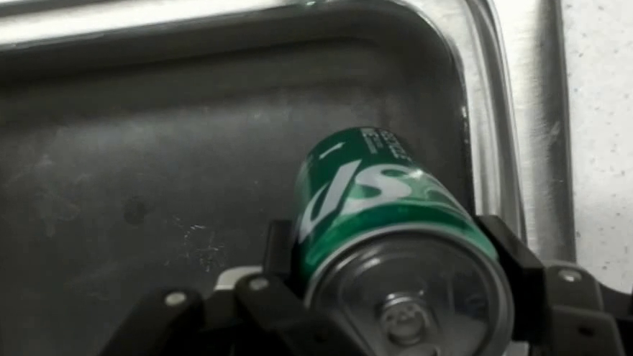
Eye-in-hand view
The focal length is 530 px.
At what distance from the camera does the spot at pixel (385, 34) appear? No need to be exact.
Around 13 inches.
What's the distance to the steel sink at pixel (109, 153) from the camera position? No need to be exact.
That's 16 inches.
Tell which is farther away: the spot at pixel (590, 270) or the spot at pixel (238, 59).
The spot at pixel (238, 59), I'd say.
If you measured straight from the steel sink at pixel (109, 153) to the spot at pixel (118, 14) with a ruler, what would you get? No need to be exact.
Roughly 6 inches in a straight line.
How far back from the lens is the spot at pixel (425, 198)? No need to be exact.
It's 6 inches away.
